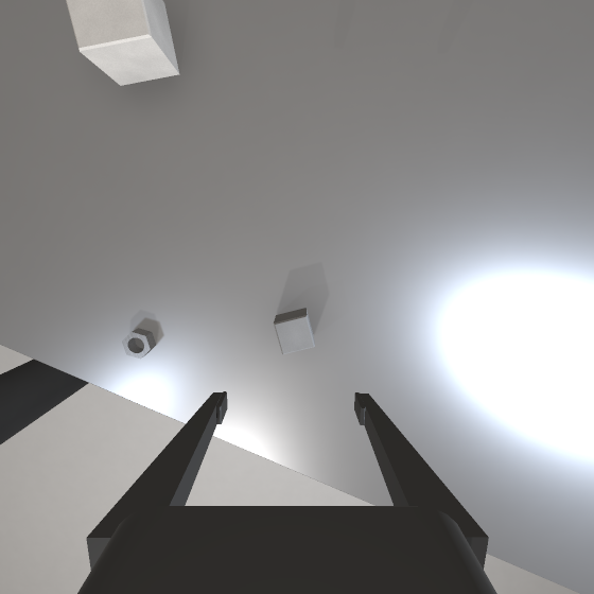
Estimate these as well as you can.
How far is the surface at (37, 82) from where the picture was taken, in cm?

27.4 centimetres

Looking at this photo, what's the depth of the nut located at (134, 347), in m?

0.317 metres

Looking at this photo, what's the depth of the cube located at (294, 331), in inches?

11.2 inches

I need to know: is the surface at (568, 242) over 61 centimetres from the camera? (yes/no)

no

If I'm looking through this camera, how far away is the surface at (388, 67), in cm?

26.9 centimetres

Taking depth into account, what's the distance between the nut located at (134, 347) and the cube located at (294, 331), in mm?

171 millimetres

